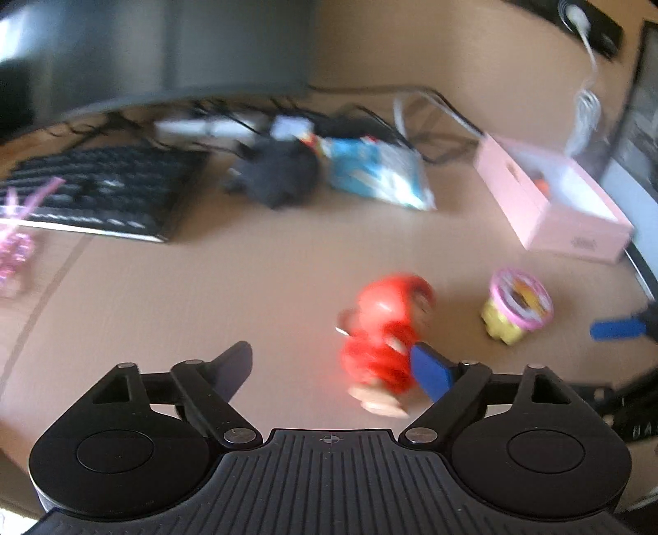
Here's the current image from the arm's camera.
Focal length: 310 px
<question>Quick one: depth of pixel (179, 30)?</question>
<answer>0.263 meters</answer>
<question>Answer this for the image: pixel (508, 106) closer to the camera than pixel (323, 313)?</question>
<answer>No</answer>
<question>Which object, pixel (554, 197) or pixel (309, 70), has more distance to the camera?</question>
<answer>Pixel (554, 197)</answer>
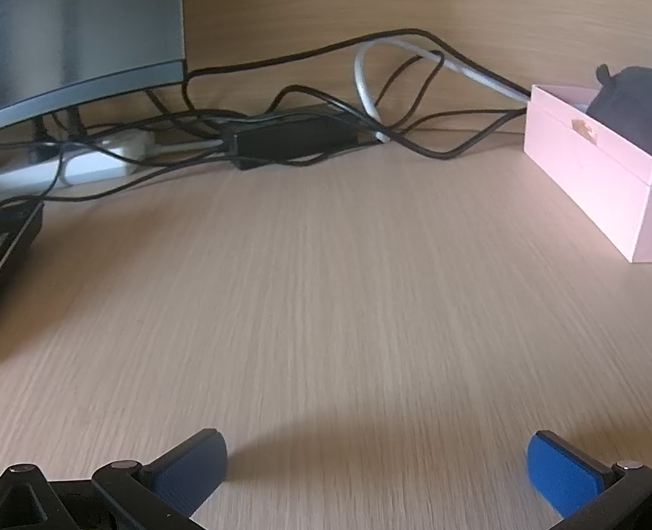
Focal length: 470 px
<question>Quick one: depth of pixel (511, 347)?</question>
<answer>0.190 meters</answer>
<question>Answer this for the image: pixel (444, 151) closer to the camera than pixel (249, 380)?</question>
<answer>No</answer>
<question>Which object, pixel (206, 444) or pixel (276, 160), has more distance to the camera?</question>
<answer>Pixel (276, 160)</answer>
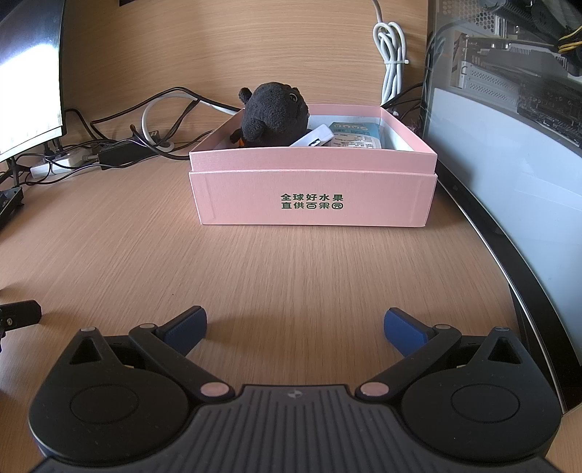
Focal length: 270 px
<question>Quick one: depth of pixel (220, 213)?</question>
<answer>0.221 meters</answer>
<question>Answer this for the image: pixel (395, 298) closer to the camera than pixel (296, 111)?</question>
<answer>Yes</answer>
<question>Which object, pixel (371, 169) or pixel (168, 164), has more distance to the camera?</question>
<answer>Pixel (168, 164)</answer>
